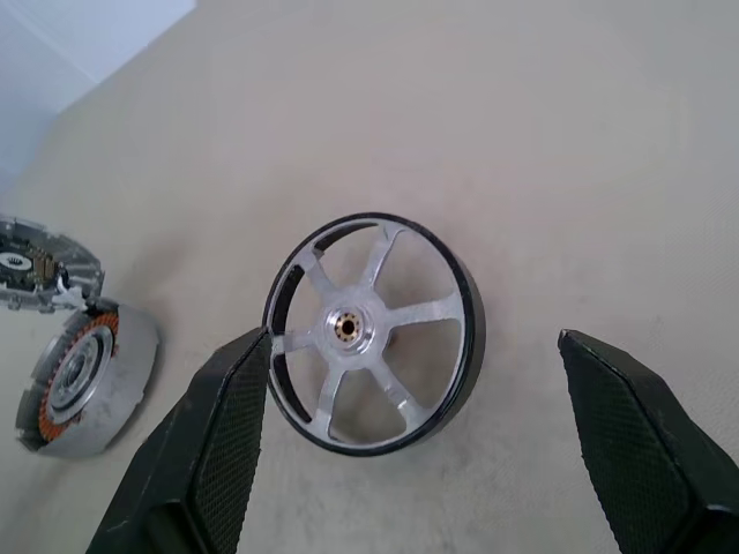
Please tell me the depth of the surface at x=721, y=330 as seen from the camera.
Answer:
4.6 in
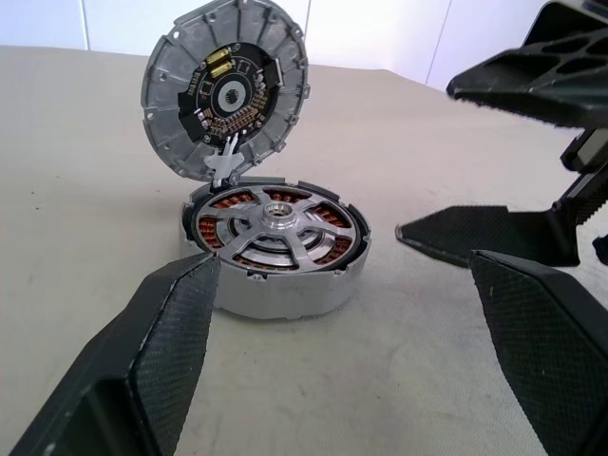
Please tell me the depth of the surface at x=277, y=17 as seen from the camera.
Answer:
5.8 in
